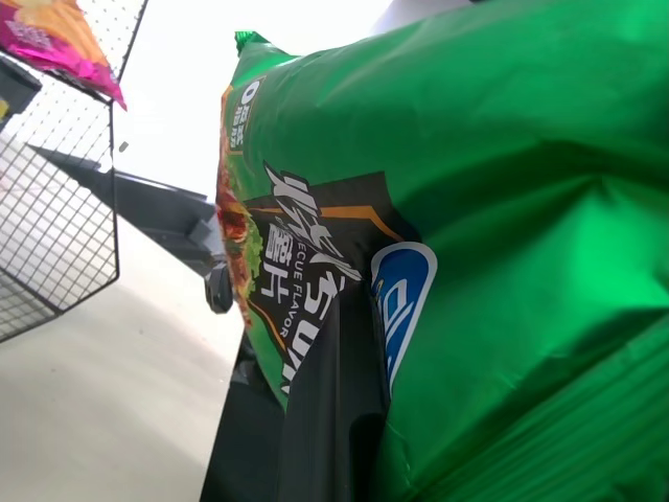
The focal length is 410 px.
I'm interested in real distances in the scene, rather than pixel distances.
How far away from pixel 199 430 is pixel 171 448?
0.05 m

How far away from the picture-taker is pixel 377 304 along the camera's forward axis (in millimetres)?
76

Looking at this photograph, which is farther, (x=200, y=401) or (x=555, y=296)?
(x=200, y=401)

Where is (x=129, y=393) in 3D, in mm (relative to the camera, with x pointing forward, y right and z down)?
(393, -197, 135)

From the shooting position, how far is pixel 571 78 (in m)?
0.06

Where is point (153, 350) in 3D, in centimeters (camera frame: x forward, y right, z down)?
(47.8, -21.1, 11.4)

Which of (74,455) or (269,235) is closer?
(269,235)

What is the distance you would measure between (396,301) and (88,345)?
0.43 meters

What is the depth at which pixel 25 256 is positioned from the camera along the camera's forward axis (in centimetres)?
44.6

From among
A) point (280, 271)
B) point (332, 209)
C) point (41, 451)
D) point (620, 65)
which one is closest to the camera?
point (620, 65)

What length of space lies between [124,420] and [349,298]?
367 millimetres

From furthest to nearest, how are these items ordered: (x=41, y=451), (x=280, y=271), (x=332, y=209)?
(x=41, y=451)
(x=280, y=271)
(x=332, y=209)

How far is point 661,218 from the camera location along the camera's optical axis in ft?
0.18

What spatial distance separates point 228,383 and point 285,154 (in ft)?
1.66

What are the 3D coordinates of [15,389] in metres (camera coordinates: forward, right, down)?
(0.312, -0.244, 0.104)

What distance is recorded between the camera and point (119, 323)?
47.3 centimetres

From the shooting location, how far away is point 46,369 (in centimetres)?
34.7

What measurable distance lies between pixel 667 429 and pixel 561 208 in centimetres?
3.1

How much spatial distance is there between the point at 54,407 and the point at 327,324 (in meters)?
0.35

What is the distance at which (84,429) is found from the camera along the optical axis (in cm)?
32.5

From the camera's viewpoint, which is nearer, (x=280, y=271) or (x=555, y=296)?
(x=555, y=296)

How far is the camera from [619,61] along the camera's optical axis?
0.06m

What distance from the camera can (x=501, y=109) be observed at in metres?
0.06
